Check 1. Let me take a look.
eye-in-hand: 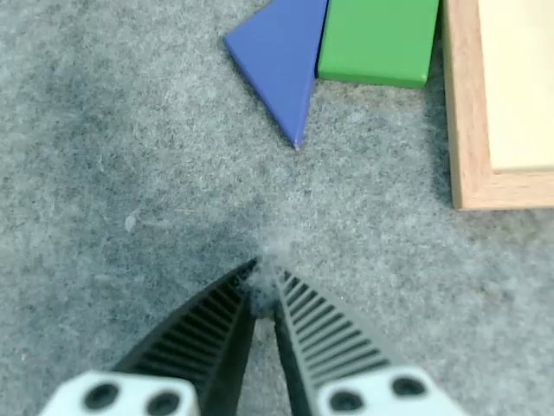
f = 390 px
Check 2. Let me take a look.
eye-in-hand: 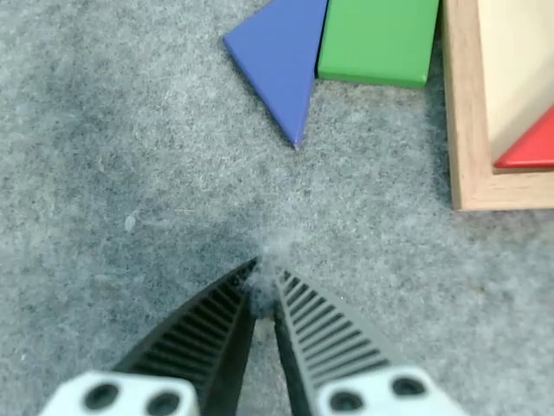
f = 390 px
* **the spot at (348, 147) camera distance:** 13.4 centimetres
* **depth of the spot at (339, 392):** 7.1 centimetres
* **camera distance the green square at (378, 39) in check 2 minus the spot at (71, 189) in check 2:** -2.5 centimetres
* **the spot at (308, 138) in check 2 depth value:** 13.7 centimetres
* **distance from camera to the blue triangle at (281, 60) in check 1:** 13.4 centimetres
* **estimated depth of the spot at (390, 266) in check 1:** 12.7 centimetres
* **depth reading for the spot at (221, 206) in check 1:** 14.1 centimetres
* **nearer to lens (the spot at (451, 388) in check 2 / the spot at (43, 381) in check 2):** The spot at (451, 388) in check 2
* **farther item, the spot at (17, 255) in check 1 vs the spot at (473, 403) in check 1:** The spot at (17, 255) in check 1
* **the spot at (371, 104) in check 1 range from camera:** 13.4 centimetres
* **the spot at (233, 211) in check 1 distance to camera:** 14.0 centimetres
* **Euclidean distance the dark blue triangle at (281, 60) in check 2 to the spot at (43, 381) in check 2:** 14.6 centimetres
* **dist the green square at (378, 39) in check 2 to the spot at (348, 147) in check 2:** 3.6 centimetres
